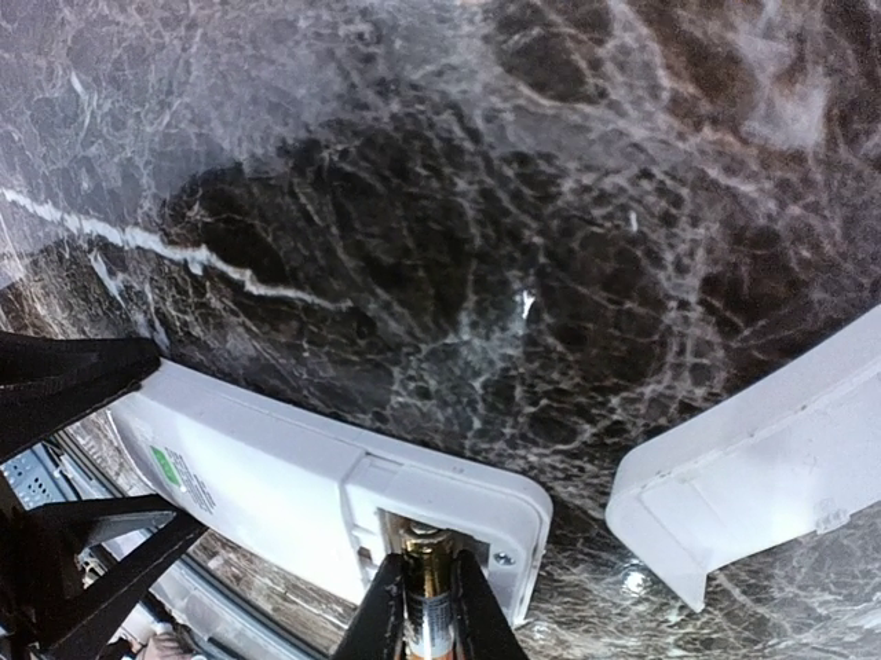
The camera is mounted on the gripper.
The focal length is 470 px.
<question>Suppose the image is a map with north at the top. Is the battery at pixel (430,638) north of the green label at pixel (163,461)?</question>
<answer>No.</answer>
<question>Suppose the picture is spun 180°: on which side of the battery at pixel (430,638) does the green label at pixel (163,461) land, left or right?</question>
<answer>Right.</answer>
<question>If the gripper moved a little to the left in this view, would it get closer to the green label at pixel (163,461)?</question>
<answer>Yes.</answer>
